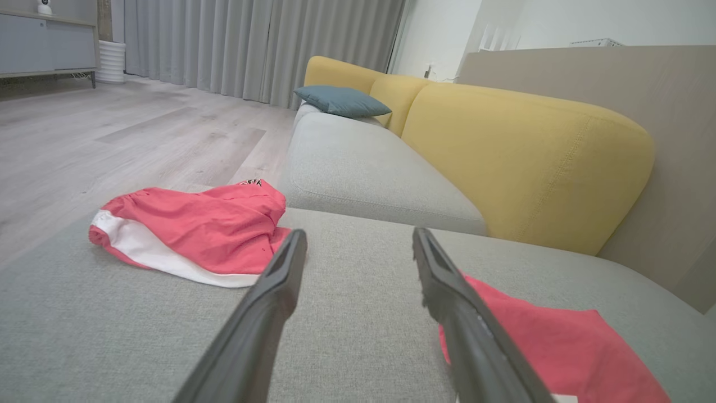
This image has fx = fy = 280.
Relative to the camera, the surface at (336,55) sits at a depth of 135.1 inches.
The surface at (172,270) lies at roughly 10.4 inches from the camera.
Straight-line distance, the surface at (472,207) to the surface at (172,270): 28.8 inches.
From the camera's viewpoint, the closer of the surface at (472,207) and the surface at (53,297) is the surface at (53,297).
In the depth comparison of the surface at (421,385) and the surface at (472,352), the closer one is the surface at (472,352).
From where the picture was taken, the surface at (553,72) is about 42.4 inches away.
